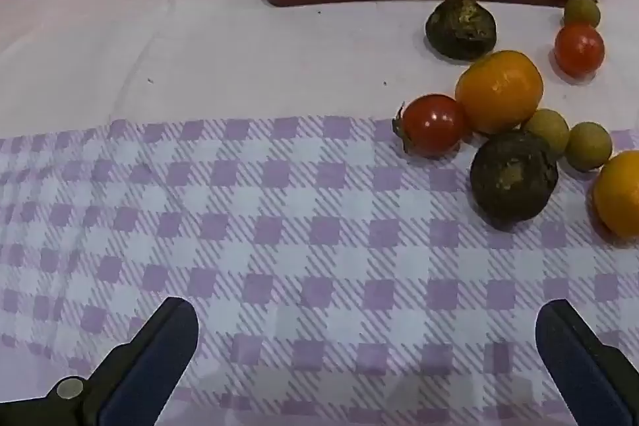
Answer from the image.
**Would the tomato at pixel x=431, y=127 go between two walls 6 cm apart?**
Yes

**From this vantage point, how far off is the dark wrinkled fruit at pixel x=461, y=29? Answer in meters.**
Maybe 0.200 m.

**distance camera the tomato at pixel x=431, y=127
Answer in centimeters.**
Approximately 17.0 cm.

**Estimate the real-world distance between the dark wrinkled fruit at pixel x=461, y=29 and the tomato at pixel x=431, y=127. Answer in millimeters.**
The distance is about 68 mm.

